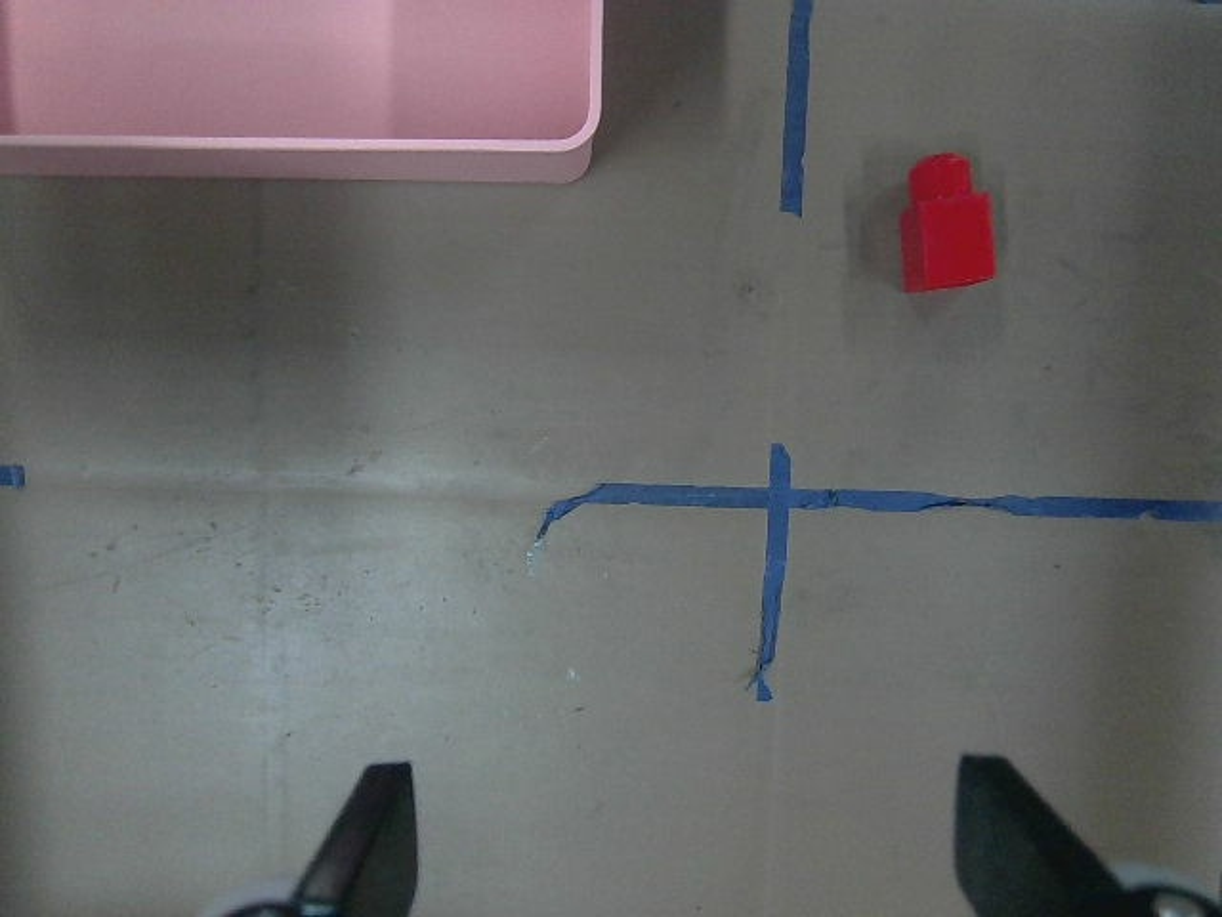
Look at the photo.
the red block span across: 0.04 m.
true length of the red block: 0.06 m.
